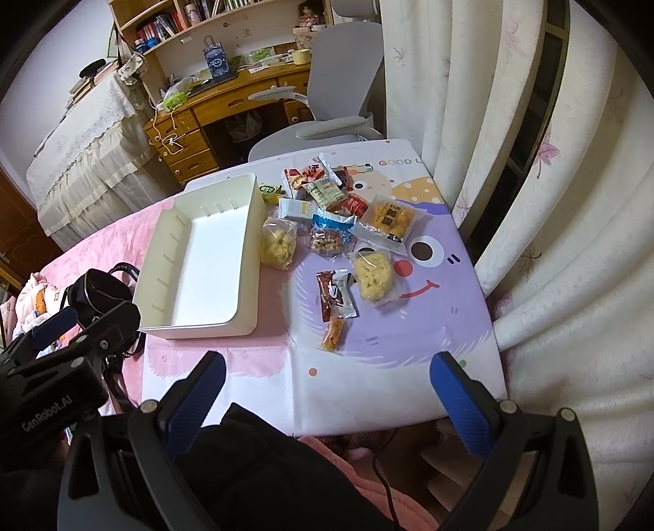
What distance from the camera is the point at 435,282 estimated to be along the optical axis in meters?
0.399

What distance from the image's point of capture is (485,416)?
6.3 cm

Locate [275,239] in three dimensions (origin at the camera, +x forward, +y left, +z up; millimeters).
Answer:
(429, 93, 74)

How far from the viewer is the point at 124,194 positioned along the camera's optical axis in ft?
3.941

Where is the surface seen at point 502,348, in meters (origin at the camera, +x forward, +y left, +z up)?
(0.336, -0.293, -0.113)

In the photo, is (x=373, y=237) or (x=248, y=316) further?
(x=373, y=237)

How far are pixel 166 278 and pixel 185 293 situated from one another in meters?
0.072

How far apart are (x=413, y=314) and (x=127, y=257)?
0.973 m

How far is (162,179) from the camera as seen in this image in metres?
1.299

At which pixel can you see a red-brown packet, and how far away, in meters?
(327,298), 0.393 meters

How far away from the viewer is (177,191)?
4.749 ft

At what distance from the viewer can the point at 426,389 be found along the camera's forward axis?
12.81 inches

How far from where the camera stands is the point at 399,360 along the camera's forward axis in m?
0.352

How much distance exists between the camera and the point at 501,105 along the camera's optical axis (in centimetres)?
20.5

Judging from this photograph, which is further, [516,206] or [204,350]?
[204,350]

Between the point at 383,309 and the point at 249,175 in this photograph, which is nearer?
the point at 383,309

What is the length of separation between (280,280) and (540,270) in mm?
462

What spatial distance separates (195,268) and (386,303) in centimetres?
39.3
